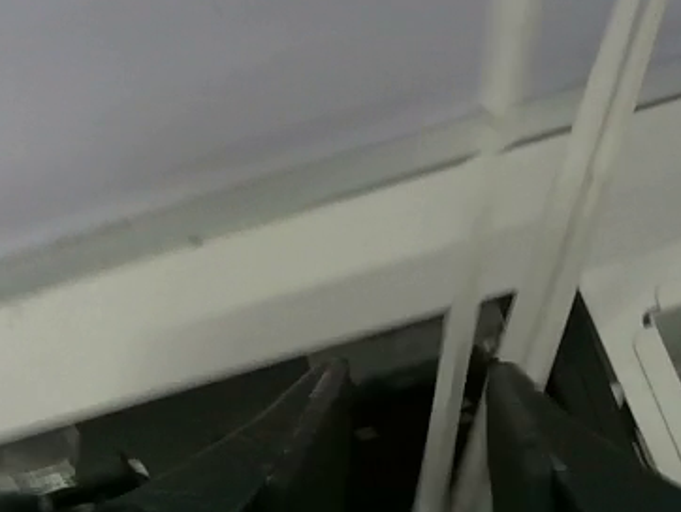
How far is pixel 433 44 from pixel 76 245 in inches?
7.70

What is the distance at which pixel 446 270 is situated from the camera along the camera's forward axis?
313 millimetres

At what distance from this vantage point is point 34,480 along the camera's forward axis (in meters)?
0.169

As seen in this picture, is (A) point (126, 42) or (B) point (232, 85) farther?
(B) point (232, 85)

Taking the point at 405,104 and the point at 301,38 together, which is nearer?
the point at 301,38

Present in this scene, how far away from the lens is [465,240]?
0.317 m

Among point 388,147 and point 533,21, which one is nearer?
point 533,21

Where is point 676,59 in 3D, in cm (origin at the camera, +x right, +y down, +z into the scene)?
(16.4, -9.6, 34.9)

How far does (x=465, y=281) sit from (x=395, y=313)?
0.105ft

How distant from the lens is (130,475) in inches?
6.48

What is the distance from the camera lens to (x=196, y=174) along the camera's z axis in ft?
1.183

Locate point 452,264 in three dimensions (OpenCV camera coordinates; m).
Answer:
(0.048, 0.004, 0.314)

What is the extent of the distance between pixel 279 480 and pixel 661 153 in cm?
27.9

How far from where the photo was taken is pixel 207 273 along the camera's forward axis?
1.116 feet

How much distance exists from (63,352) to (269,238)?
4.08 inches

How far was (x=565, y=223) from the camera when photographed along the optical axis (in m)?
0.305

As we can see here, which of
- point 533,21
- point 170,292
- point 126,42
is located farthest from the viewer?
point 170,292

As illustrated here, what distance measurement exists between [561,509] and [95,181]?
31.8 cm

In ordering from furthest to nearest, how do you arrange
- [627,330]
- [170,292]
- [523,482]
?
1. [170,292]
2. [627,330]
3. [523,482]

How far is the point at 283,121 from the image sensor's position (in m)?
0.342

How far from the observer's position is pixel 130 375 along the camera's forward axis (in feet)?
1.067

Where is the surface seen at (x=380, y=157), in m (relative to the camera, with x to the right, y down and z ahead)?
(0.020, -0.047, 0.356)

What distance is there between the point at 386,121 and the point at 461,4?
69 millimetres
